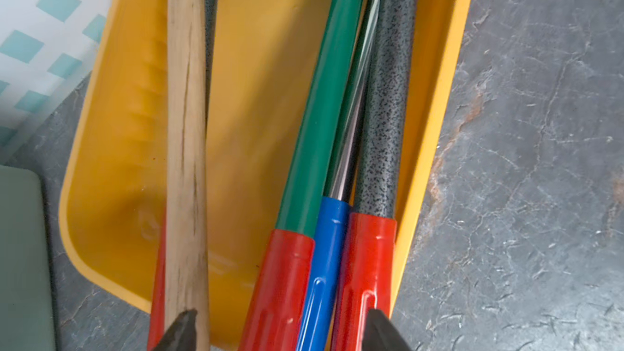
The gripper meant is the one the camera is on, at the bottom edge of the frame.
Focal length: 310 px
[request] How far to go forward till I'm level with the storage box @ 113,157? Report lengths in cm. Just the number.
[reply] 16.7
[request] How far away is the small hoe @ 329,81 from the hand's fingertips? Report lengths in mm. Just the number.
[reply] 133
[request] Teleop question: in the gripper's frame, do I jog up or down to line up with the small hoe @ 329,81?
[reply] up
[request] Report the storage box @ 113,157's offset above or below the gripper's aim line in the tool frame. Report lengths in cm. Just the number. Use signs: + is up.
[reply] -2.6
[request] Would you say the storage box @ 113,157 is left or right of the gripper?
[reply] left
